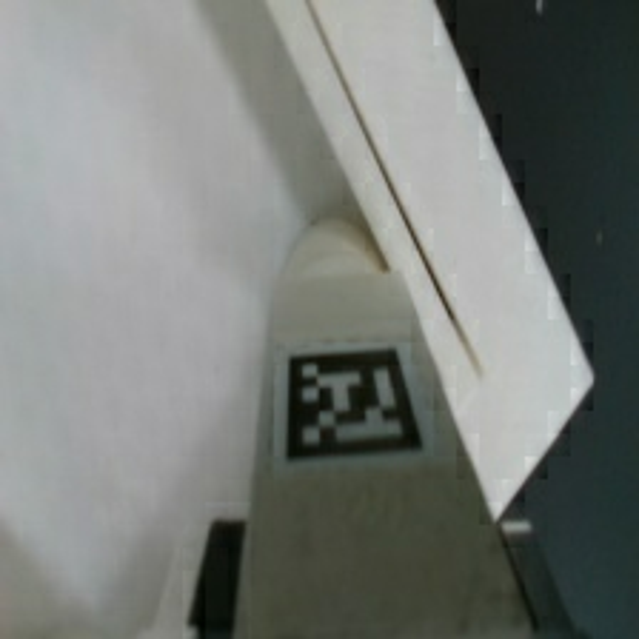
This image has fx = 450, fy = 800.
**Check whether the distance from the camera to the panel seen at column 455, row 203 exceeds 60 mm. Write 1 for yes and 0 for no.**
1

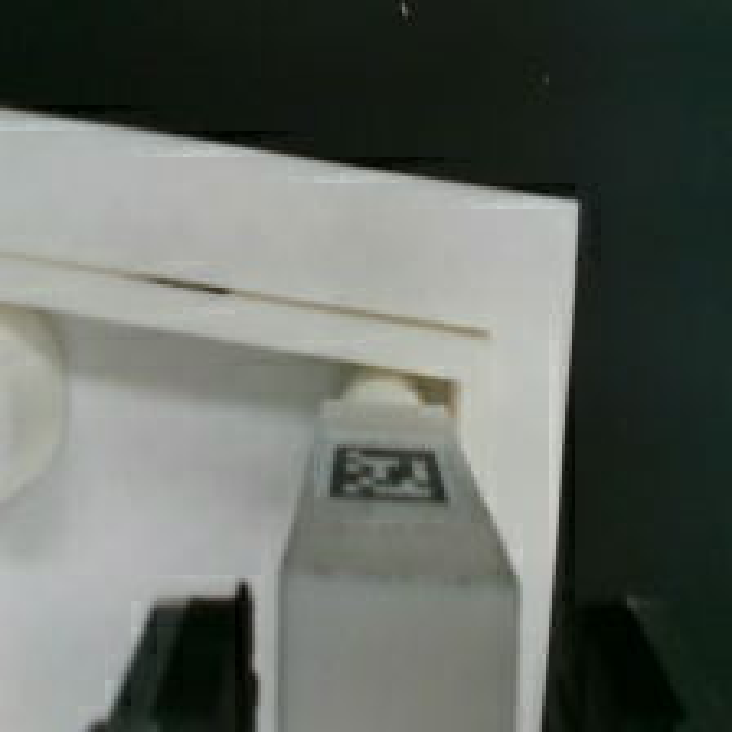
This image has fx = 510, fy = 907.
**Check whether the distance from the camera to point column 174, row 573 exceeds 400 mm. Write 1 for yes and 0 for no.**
0

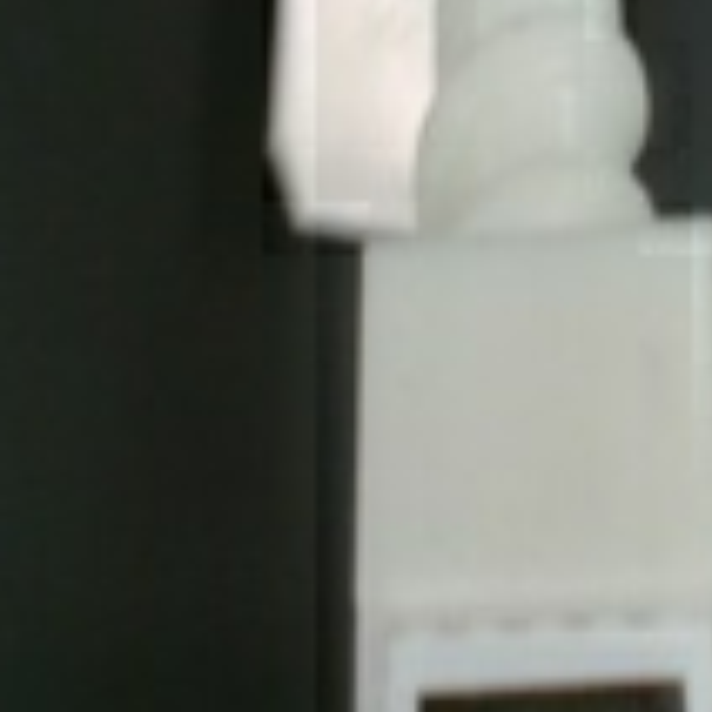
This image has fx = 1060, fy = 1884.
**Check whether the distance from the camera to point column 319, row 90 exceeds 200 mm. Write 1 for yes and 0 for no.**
0

